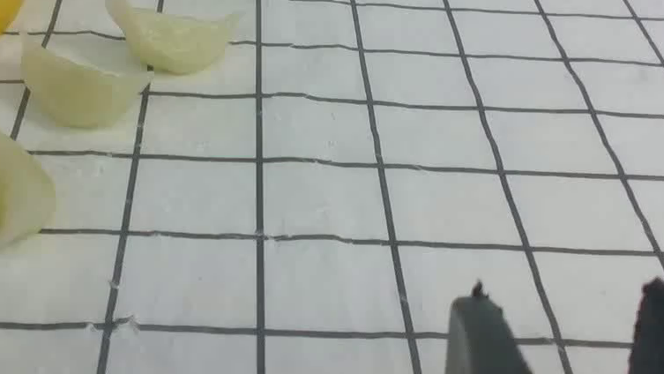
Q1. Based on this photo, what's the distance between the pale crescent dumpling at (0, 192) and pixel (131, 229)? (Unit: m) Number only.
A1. 0.046

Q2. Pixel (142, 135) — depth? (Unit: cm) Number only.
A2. 31.5

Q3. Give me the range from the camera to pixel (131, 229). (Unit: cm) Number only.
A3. 27.9

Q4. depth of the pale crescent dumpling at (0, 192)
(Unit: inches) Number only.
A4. 10.3

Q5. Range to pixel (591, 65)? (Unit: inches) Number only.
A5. 14.8

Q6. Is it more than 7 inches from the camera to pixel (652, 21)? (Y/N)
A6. Y

